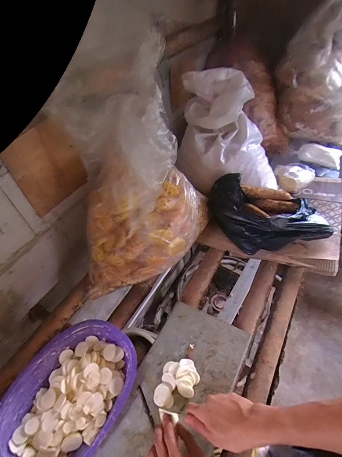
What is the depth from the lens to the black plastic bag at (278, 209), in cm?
77.8
